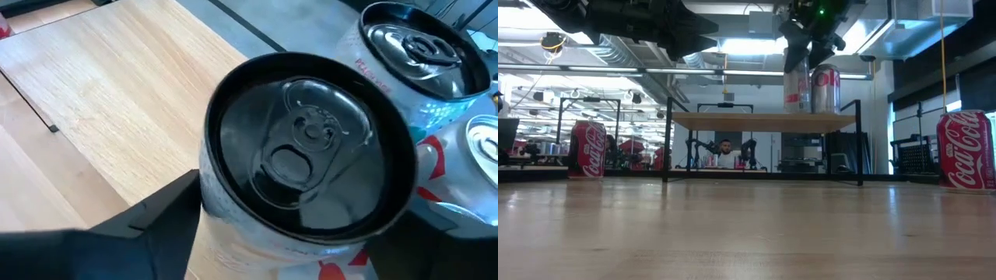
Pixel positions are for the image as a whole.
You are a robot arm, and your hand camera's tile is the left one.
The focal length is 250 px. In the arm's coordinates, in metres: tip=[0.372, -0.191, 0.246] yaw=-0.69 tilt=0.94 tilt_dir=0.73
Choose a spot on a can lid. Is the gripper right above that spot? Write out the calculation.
Can lid: at (311, 155)
Going straight down, the gripper lands at: (272, 181)
Offset right in the image ~ 0.001 m
Offset up in the image ~ -0.008 m (measured parallel to the ground, though from here the point appears above the landing spot)
Image right, in the arm's axes = (cos(yaw), sin(yaw)) = (cos(-0.69), sin(-0.69)) = (0.771, -0.637)
Image up, in the arm's axes = (-sin(yaw), cos(yaw)) = (0.637, 0.771)
Move = offset right * image right + offset up * image up = 0.001 * (0.771, -0.637) + (-0.008) * (0.637, 0.771) = (-0.004, -0.007) m
New position = tip + move = (0.372, -0.191) + (-0.004, -0.007) = (0.368, -0.198) m
Length of the move = sqrt((-0.004)**2 + (-0.007)**2) = 0.008 m
Lined up (within 0.02 m)? 0.008 < 0.02, so yes
